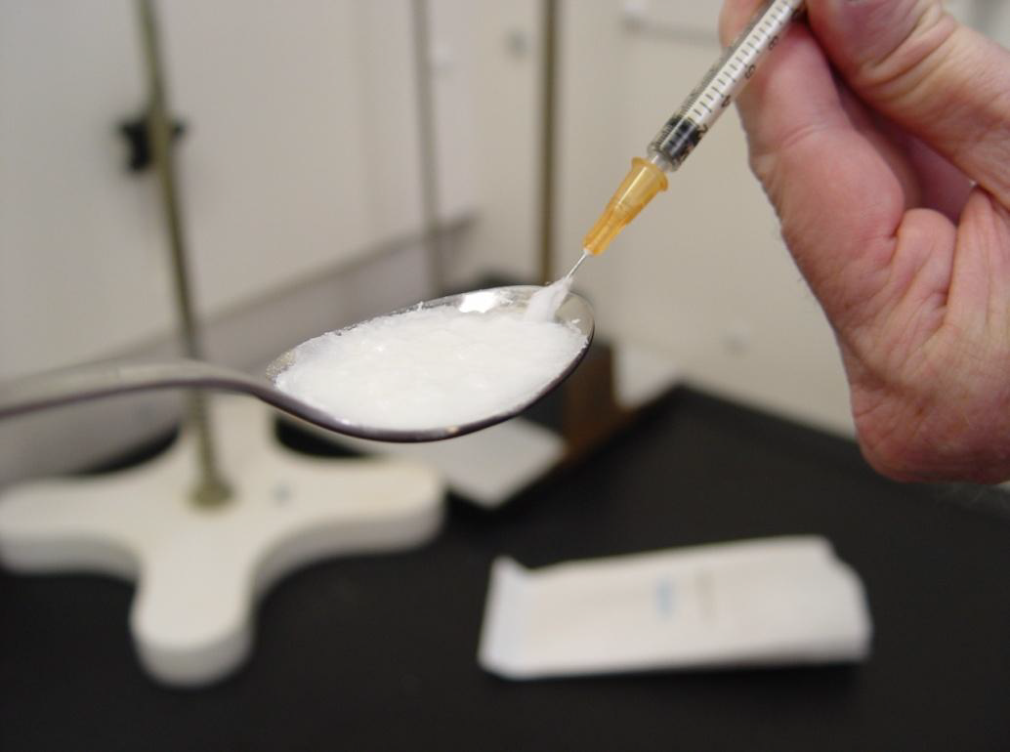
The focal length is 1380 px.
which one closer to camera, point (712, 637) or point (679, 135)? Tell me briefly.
I'd say point (679, 135).
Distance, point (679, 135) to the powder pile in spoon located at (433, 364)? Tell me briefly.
My estimate is 0.060 meters.
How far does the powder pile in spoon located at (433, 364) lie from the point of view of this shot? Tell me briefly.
The depth is 0.233 meters.
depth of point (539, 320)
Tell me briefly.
It's about 0.244 meters away.
